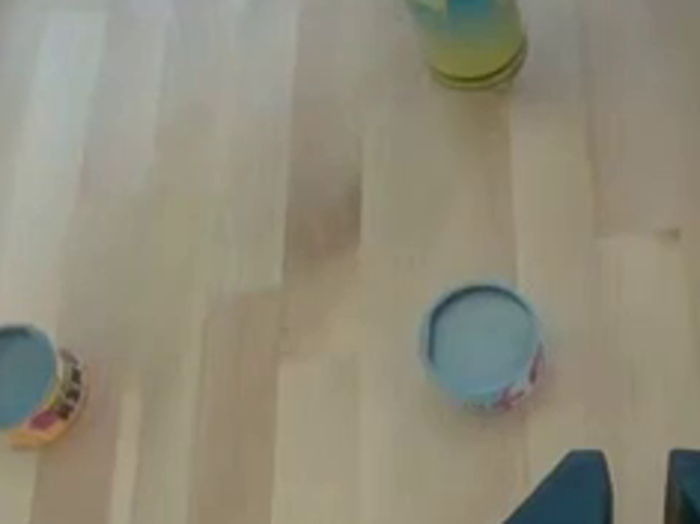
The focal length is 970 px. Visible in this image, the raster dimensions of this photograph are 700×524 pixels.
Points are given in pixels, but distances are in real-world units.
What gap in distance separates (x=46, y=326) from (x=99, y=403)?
67 mm

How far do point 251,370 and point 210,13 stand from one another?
0.276 m

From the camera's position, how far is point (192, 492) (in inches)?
21.63

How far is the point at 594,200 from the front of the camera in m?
0.557

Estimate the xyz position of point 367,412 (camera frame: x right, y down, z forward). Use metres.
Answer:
(0.012, 0.083, 0.539)

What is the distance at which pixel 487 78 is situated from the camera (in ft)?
2.005

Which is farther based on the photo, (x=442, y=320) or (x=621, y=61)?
(x=621, y=61)

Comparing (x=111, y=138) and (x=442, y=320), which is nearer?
(x=442, y=320)

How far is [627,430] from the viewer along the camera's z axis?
1.604 feet

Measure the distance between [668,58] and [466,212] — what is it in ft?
0.537

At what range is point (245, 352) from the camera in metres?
0.580

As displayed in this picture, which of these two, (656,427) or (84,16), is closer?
(656,427)

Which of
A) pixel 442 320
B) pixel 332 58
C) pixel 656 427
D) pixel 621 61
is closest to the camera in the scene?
pixel 656 427

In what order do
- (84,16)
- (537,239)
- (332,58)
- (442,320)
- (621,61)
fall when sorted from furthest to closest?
(84,16) → (332,58) → (621,61) → (537,239) → (442,320)

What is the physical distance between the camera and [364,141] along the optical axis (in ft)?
2.051

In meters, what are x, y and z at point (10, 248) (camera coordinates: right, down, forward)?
(-0.209, -0.007, 0.665)

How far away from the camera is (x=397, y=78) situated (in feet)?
2.102

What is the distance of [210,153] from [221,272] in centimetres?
8.9

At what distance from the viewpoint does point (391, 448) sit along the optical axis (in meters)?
0.525

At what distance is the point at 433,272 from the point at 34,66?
0.341m

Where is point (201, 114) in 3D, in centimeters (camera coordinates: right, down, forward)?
(-9.3, -9.6, 67.3)

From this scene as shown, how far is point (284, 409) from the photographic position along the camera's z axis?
0.555 meters

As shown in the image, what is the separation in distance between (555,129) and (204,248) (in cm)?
22.8
